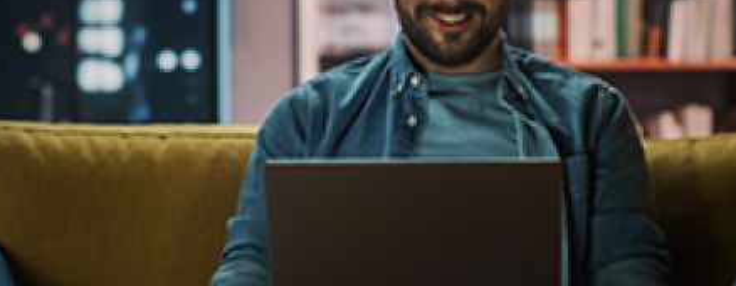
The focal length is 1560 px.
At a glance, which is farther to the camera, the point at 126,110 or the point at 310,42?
the point at 126,110

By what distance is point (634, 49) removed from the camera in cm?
555

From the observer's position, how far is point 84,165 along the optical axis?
2.38 metres

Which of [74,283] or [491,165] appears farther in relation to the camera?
[74,283]

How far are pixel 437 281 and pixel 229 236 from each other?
1.95 ft

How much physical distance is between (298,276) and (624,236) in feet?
2.03

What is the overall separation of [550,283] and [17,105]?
1053 inches

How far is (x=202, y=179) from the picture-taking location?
2.35 m

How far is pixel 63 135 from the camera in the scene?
244 centimetres

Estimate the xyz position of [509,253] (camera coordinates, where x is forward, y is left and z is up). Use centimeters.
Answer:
(153, -14, -11)

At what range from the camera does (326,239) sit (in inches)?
60.3

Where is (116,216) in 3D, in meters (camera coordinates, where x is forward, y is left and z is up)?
(2.34, 0.37, -0.11)

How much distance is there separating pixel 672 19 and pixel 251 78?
1650 millimetres

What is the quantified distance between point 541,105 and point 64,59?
57.8 feet

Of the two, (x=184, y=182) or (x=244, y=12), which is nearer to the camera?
(x=184, y=182)

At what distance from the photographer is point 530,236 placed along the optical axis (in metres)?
1.53

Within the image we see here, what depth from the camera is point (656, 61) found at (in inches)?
216

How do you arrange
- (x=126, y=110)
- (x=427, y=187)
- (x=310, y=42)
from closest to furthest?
(x=427, y=187) → (x=310, y=42) → (x=126, y=110)

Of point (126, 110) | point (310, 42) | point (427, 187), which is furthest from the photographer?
point (126, 110)

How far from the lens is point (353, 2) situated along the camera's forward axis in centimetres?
608

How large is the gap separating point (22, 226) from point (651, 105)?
12.7 ft

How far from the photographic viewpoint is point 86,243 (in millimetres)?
2330

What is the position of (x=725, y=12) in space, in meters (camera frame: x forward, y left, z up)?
(5.52, -1.27, 0.46)
